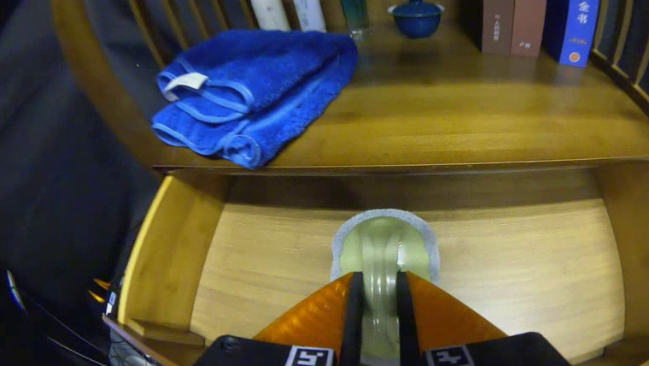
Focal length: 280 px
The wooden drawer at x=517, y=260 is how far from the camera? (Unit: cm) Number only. 21.8
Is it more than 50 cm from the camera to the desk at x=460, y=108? no
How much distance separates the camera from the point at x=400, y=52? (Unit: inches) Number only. 11.7
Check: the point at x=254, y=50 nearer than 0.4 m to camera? yes
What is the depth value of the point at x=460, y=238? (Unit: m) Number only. 0.254
